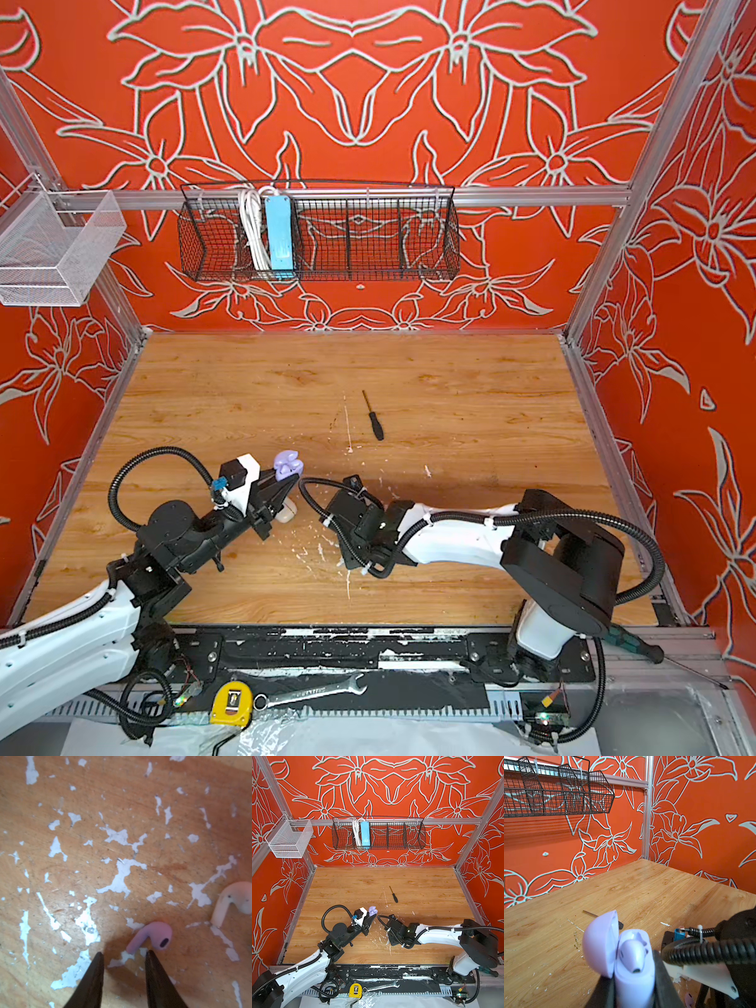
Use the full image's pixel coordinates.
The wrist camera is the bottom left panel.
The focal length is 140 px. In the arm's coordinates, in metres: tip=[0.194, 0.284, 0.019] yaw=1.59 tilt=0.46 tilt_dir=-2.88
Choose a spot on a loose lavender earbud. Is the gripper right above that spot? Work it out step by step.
Loose lavender earbud: at (151, 937)
Spot straight below the gripper: (124, 954)
Offset right in the image: about 0.018 m
Offset up in the image: about 0.014 m
Image right, in the arm's axes = (cos(yaw), sin(yaw)) = (cos(1.59), sin(1.59)) = (-0.019, 1.000)
Image up, in the arm's axes = (-sin(yaw), cos(yaw)) = (-1.000, -0.019)
Move = offset right * image right + offset up * image up = 0.018 * (-0.019, 1.000) + 0.014 * (-1.000, -0.019) = (-0.014, 0.018) m
Target = tip + move = (0.194, 0.284) + (-0.014, 0.018) = (0.180, 0.302) m
Length of the move = sqrt((-0.014)^2 + 0.018^2) = 0.023 m
Lined up (within 0.02 m)? 0.023 >= 0.02, so no
